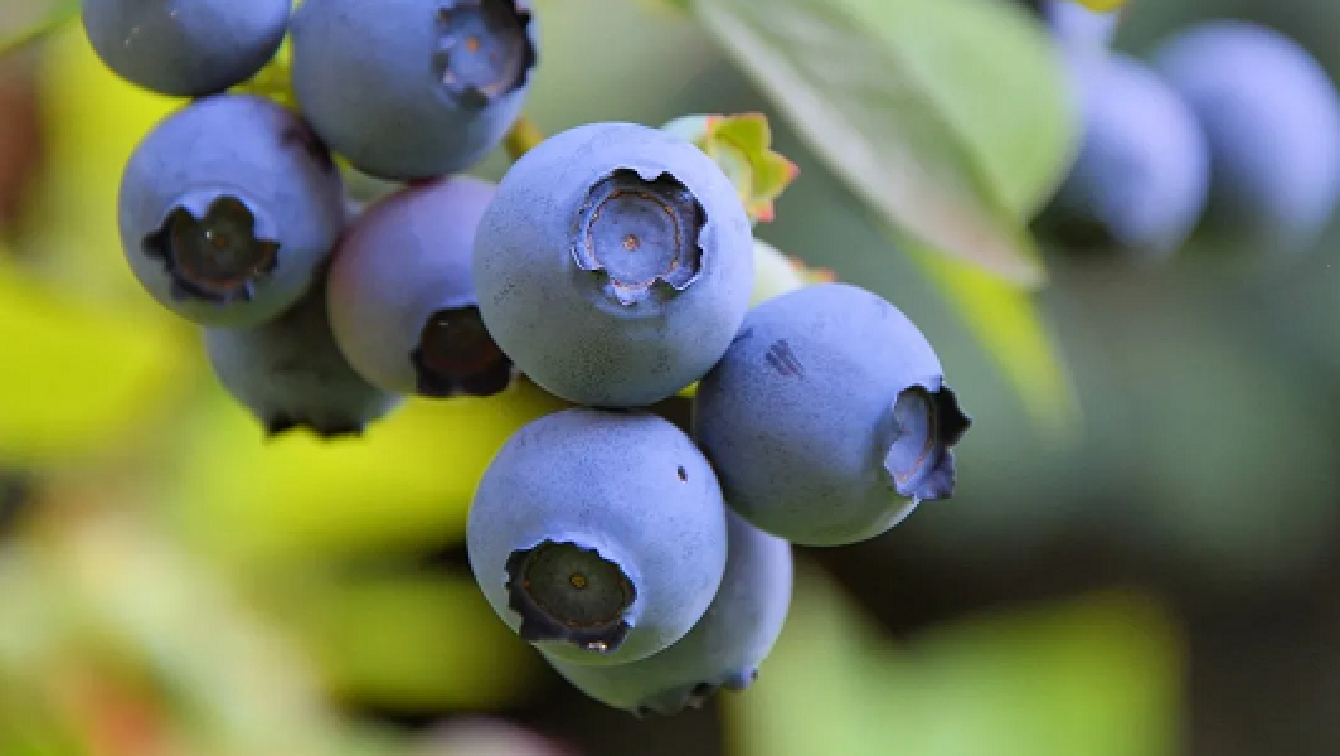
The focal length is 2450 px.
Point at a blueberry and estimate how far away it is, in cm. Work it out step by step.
Position in the image: (613, 265)
Edges: (578, 401), (648, 129)
Apparent span = √((648 − 578)² + (401 − 129)²) = 281 px
Actual span ≈ 1.6 cm
Distance from the camera = focal length × actual span ÷ apparent span = 2450 × 1.6 ÷ 281 = 14.0 cm
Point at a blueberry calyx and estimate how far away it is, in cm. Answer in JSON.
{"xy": [641, 235], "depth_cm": 14.0}
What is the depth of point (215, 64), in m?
0.16
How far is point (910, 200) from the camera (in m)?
0.18
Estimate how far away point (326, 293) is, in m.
0.16
